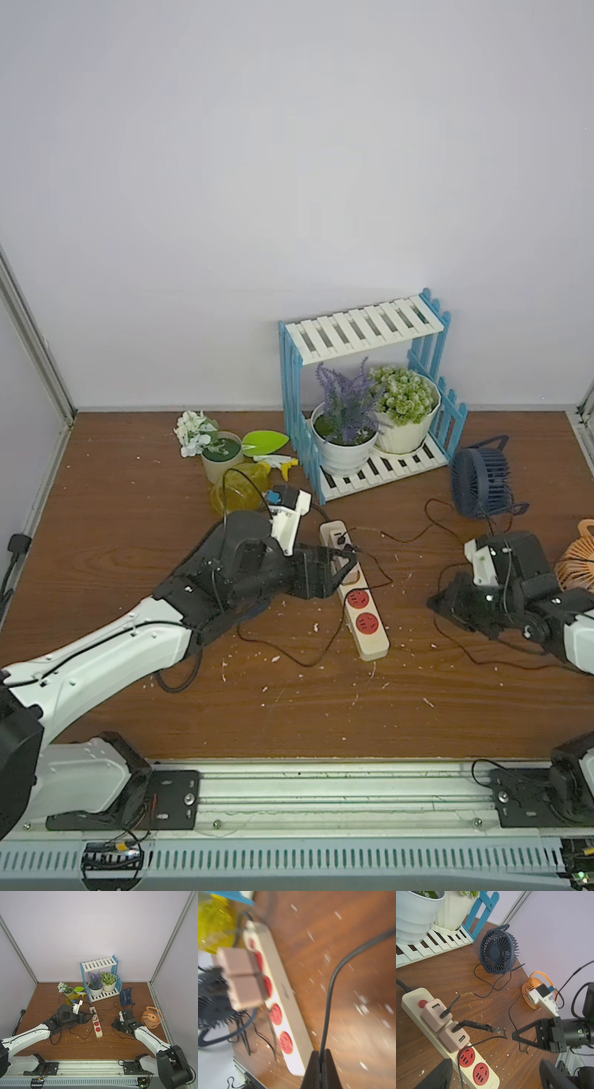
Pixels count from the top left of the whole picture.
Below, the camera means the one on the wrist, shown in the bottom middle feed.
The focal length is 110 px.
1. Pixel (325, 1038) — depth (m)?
approximately 0.090 metres
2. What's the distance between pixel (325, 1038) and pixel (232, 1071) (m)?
approximately 0.806 metres
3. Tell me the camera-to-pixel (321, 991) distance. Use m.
approximately 0.150 metres
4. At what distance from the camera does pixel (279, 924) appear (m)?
approximately 0.192 metres
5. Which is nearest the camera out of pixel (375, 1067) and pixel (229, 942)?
pixel (375, 1067)
